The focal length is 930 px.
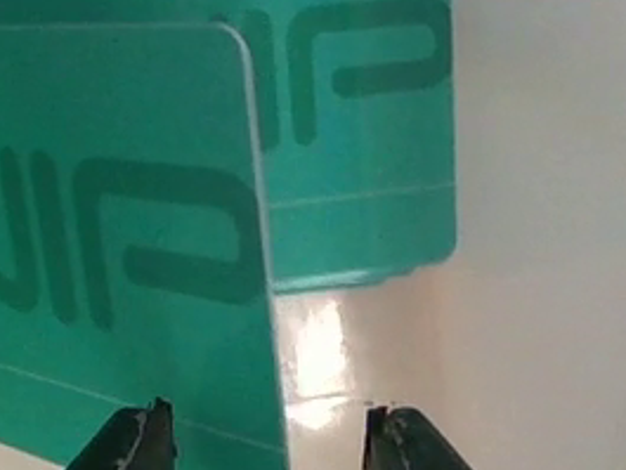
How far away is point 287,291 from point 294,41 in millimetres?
40

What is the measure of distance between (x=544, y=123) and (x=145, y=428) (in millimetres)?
58

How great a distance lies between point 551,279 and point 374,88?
0.038m

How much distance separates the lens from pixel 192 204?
0.308ft

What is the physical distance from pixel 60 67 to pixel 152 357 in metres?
0.033

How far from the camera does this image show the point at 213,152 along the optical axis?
90 mm

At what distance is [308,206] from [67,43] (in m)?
0.055

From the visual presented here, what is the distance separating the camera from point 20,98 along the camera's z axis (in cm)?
10.1

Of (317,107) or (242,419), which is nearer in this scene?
(242,419)

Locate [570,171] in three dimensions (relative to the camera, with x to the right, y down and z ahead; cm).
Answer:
(2.9, -0.7, 10.7)

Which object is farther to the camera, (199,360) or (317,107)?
(317,107)

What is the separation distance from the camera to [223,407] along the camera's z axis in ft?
0.330

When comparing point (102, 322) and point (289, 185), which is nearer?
point (102, 322)

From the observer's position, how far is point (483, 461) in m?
0.160

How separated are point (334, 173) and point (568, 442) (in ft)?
0.160

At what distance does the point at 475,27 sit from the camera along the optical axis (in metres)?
0.127

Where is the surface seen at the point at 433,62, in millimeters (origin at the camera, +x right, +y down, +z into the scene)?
(18, -26, 137)

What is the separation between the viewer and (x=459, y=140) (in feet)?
0.462

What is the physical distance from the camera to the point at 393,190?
0.470ft

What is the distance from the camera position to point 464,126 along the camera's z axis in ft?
0.452

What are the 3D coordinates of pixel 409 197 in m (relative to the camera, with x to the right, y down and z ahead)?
(0.015, -0.006, 0.144)
